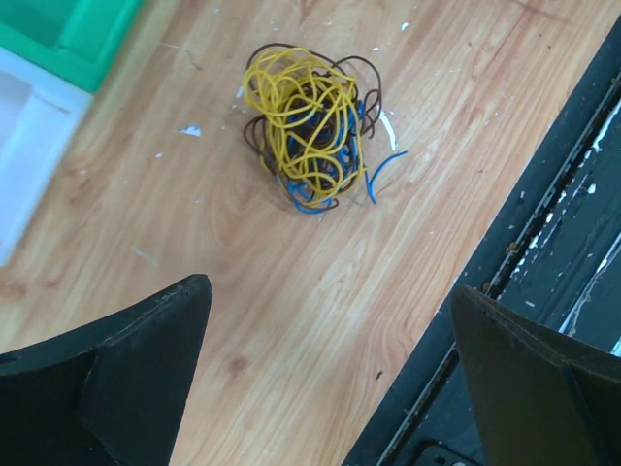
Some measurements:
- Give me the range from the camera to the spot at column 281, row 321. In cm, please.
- about 31.6 centimetres
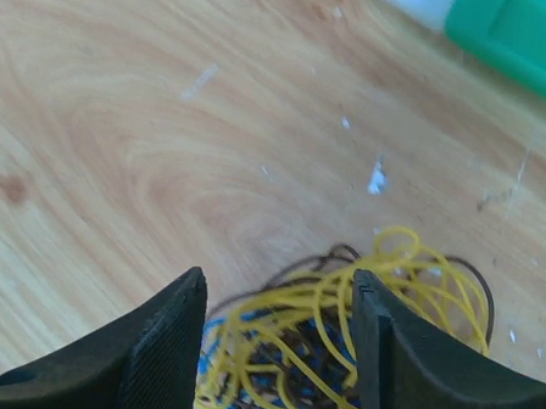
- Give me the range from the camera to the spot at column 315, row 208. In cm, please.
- about 21.9 centimetres
